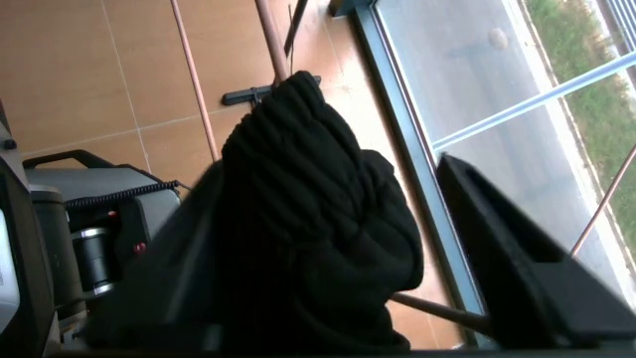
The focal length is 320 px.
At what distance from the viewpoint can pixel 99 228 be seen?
2.703 feet

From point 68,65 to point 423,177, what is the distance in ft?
4.04

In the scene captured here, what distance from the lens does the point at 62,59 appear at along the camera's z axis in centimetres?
101.1

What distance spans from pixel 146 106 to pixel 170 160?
19.5cm

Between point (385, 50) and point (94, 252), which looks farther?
point (385, 50)

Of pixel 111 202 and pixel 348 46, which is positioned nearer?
pixel 111 202

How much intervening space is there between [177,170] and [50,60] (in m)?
0.53

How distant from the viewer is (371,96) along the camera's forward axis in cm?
116.6

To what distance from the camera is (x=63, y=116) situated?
0.98m

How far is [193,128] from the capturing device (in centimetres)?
105.2

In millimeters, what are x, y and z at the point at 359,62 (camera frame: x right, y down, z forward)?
(162, -430, 1173)

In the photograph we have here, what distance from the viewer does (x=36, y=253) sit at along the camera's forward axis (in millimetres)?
311

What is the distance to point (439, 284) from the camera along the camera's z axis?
3.807 ft

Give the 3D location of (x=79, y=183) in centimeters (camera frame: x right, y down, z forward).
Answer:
(-58.5, 0.9, 79.3)

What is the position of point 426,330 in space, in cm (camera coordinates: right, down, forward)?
(39.4, 53.0, 112.3)

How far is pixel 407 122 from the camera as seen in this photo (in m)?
1.13

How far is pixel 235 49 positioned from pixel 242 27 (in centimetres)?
9.0

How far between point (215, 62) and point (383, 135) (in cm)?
63.9

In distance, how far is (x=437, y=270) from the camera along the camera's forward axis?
1.17m

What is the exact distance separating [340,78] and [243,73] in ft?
1.11
